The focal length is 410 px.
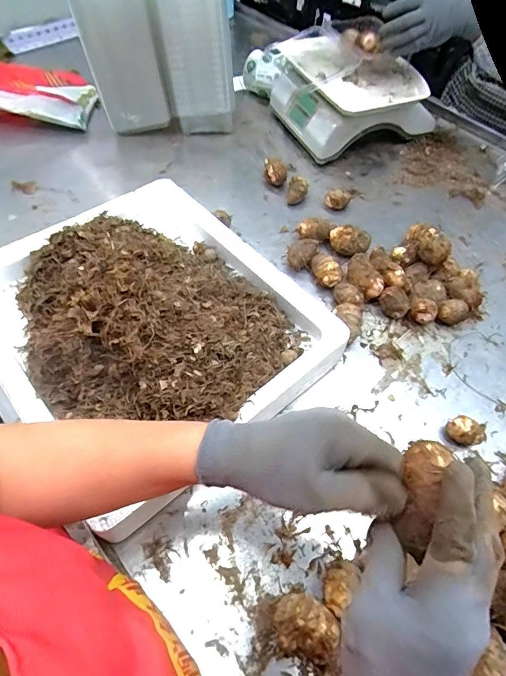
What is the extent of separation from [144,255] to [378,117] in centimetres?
58.0

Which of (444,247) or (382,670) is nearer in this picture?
(382,670)

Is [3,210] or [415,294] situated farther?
[3,210]

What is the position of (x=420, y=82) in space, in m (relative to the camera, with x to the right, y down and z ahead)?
(0.331, -0.504, 0.805)

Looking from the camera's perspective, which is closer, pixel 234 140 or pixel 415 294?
pixel 415 294

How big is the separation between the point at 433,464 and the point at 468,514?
0.121 feet

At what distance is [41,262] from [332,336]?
406mm

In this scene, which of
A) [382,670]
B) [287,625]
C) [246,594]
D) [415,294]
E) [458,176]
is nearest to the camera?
[382,670]

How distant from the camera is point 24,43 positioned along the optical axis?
1.258 metres

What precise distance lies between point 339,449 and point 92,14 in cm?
89.8

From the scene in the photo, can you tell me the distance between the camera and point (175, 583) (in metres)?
0.429

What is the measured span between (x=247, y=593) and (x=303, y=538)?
0.270ft

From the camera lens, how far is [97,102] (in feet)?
3.392

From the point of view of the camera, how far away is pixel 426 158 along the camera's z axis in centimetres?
87.7

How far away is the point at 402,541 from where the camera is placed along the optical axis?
0.852 feet

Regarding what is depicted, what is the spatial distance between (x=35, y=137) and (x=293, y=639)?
1069mm

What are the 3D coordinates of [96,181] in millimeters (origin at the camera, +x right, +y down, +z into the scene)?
(-313, -312, 817)

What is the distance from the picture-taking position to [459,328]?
63.3 cm

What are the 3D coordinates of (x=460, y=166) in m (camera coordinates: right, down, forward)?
(0.437, -0.361, 0.861)

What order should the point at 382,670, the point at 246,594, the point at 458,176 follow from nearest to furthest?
the point at 382,670, the point at 246,594, the point at 458,176

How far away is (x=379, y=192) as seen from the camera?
0.814 metres

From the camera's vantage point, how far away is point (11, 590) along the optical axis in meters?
0.191

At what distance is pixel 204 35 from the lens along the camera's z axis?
76.8 cm
